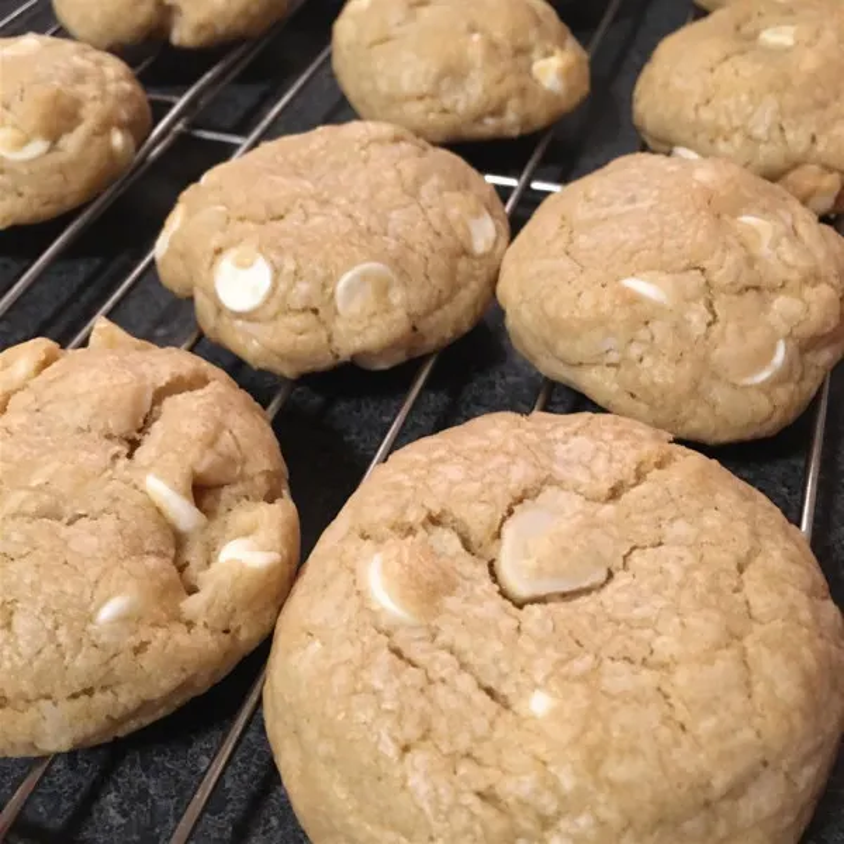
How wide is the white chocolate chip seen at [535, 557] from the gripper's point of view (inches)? ~0.5 inches
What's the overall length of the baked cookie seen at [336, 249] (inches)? ~2.2 inches
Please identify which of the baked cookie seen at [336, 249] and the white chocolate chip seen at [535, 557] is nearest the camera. The white chocolate chip
